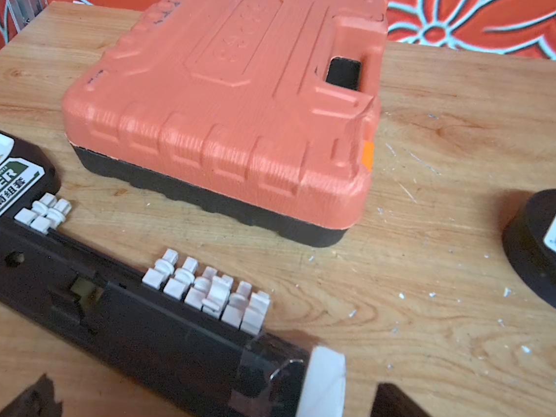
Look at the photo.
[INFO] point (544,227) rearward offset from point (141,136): 0.058 m.
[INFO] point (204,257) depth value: 0.193 m.
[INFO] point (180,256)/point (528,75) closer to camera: Point (180,256).
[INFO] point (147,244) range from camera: 0.190 m.
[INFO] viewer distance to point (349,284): 0.203 m.
